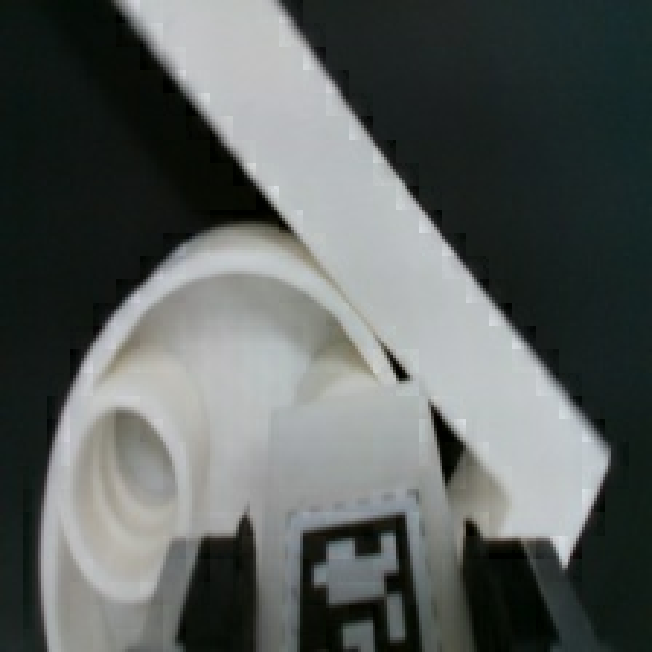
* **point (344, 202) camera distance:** 10.8cm.
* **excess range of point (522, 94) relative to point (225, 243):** 2.4cm.
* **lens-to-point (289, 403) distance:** 13.4cm.
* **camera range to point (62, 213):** 13.3cm.
